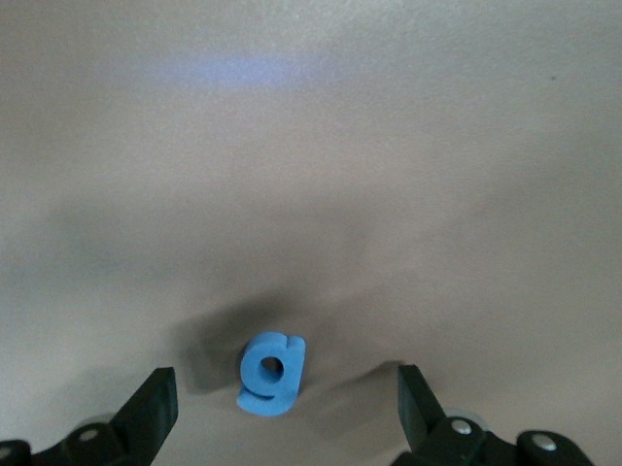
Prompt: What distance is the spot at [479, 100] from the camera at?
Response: 12.1 cm or so.

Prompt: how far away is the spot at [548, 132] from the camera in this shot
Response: It's about 12.5 cm away.

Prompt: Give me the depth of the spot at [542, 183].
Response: About 13.1 cm from the camera.

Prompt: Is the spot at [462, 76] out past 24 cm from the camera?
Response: No

